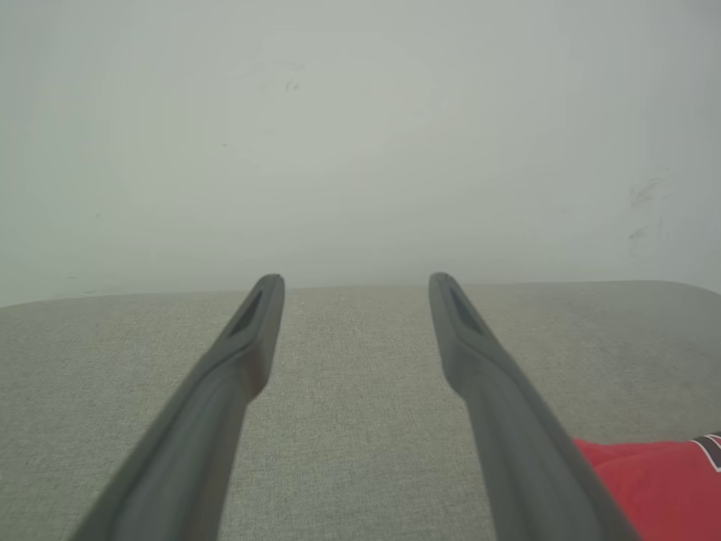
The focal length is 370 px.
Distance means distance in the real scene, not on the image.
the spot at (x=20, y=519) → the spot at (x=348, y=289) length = 0.36 m
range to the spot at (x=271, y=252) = 0.67 m
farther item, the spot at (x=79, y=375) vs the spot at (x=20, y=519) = the spot at (x=79, y=375)
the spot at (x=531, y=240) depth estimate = 0.75 m
